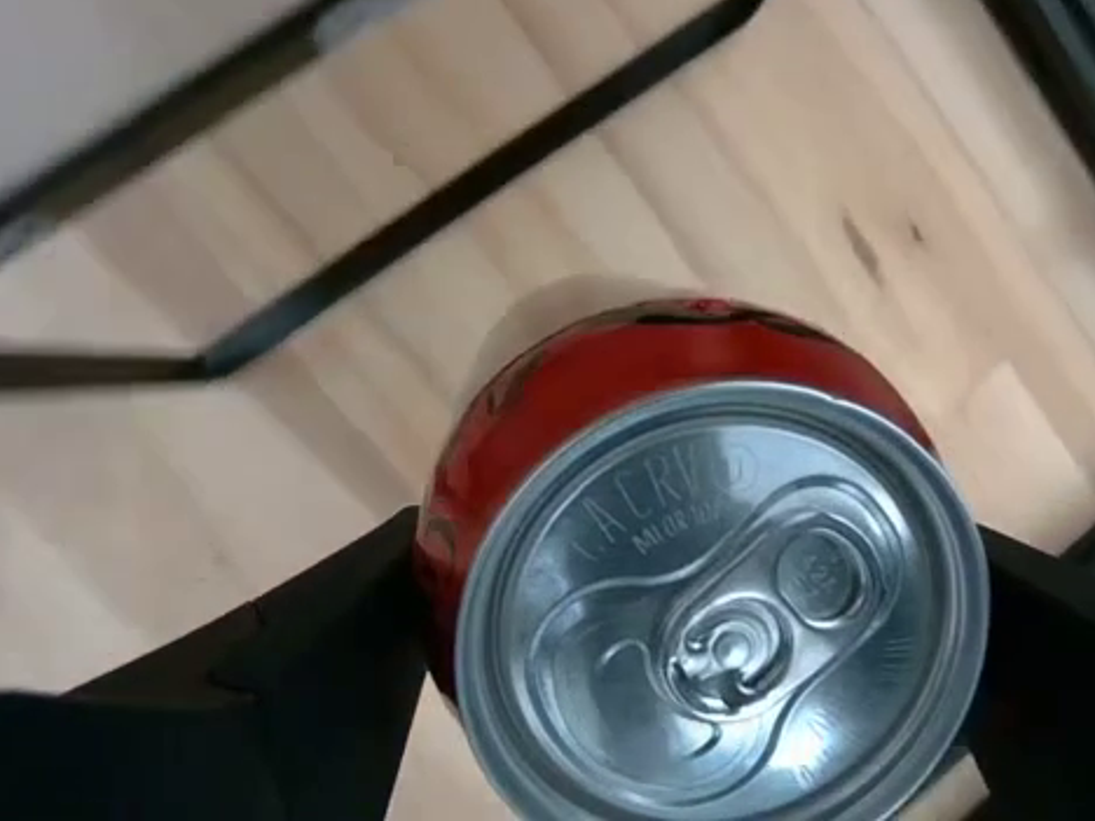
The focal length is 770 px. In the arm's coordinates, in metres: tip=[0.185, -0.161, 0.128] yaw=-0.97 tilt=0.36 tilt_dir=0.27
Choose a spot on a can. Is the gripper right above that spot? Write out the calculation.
Can: at (703, 567)
Going straight down, the gripper lands at: (688, 534)
Gap right in the picture: about -0.006 m
Gap up in the picture: about 0.003 m
Picture right, in the arm's axes = (cos(yaw), sin(yaw)) = (cos(-0.97), sin(-0.97)) = (0.565, -0.825)
Picture up, in the arm's axes = (-sin(yaw), cos(yaw)) = (0.825, 0.565)
Move = gap right * picture right + gap up * picture up = -0.006 * (0.565, -0.825) + 0.003 * (0.825, 0.565) = (-0.001, 0.007) m
New position = tip + move = (0.185, -0.161) + (-0.001, 0.007) = (0.184, -0.154) m
Distance to move = sqrt((-0.001)^2 + 0.007^2) = 0.007 m
Lined up (within 0.02 m)? 0.007 < 0.02, so yes
